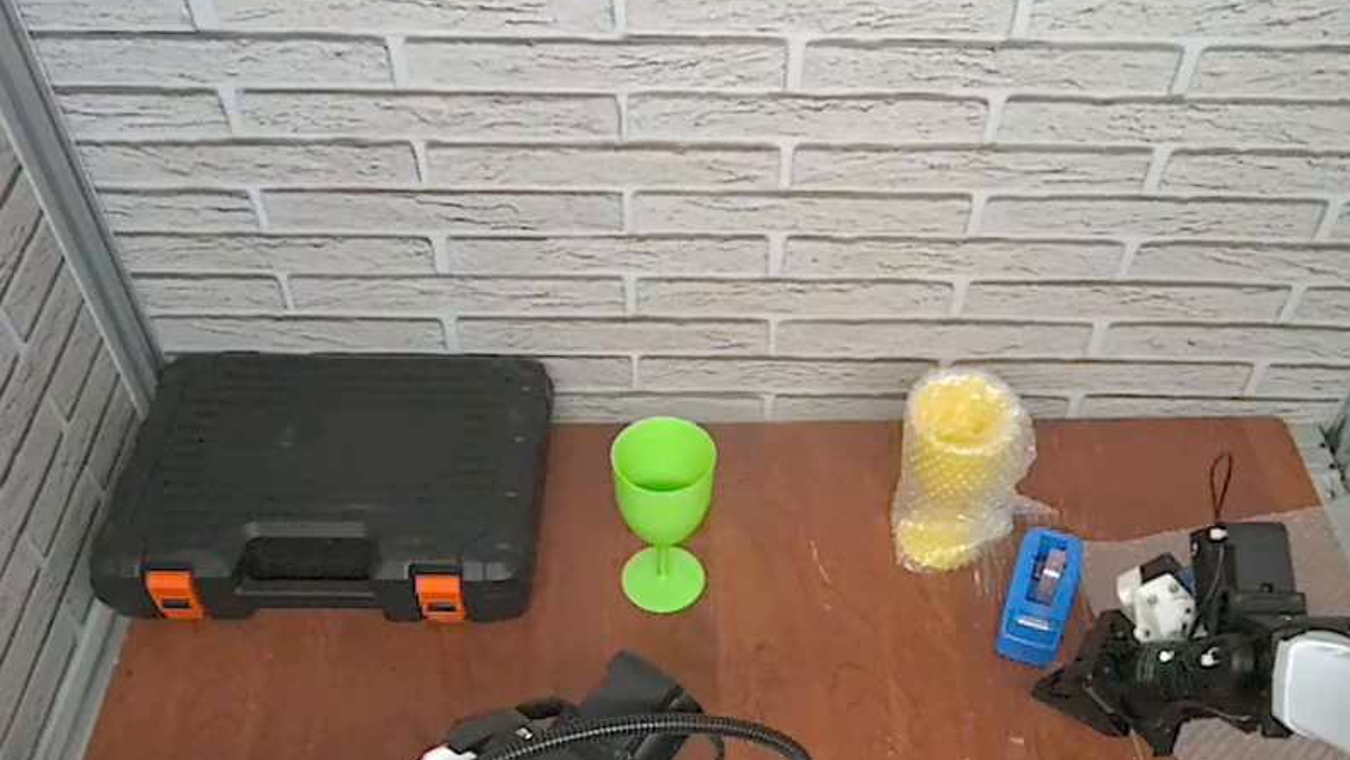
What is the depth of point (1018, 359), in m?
1.204
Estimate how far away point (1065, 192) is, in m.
1.068
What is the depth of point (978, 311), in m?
1.166
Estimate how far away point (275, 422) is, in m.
1.136
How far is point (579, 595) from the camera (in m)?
1.104
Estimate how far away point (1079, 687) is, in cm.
87.7
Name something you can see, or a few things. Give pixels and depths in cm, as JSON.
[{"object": "yellow plastic wine glass", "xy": [960, 424], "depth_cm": 105.3}, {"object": "green plastic wine glass", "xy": [663, 468], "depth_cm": 103.3}, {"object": "black plastic tool case", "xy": [273, 480], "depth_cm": 110.5}]
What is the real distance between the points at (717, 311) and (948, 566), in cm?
32.0
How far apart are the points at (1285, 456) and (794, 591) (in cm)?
52.4
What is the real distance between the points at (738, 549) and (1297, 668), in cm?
53.9
